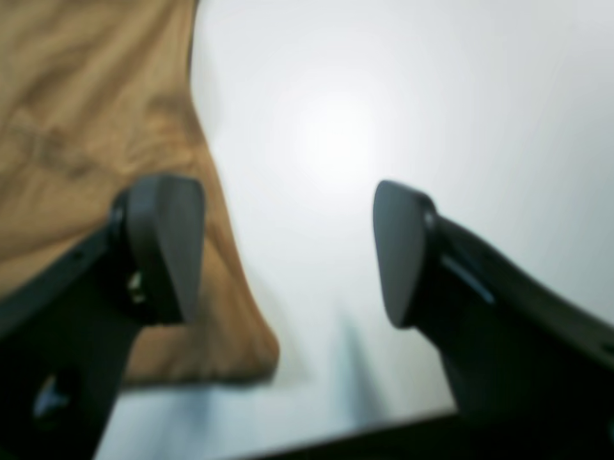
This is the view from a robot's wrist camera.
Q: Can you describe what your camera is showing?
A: My two dark gripper fingers are open above a smooth white surface, with a brown, wrinkled cloth lying on the left and a dark area beyond the surface's edge at the bottom.
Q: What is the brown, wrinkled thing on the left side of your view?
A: It looks like a piece of brown cloth.
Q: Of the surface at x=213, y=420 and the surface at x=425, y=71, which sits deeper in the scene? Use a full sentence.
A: When the surface at x=213, y=420 and the surface at x=425, y=71 are compared by camera distance, the farther is the surface at x=425, y=71.
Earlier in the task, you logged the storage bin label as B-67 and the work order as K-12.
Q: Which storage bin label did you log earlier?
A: The storage bin label I logged was B-67.
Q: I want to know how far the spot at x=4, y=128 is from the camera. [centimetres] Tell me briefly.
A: The camera depth at the spot at x=4, y=128 is 19.6 centimeters.
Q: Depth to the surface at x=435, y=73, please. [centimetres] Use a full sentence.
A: Along the camera's viewing axis, the surface at x=435, y=73 is 19.8 centimeters out.
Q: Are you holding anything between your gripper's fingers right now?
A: No, the fingers are open with nothing gripped between them.
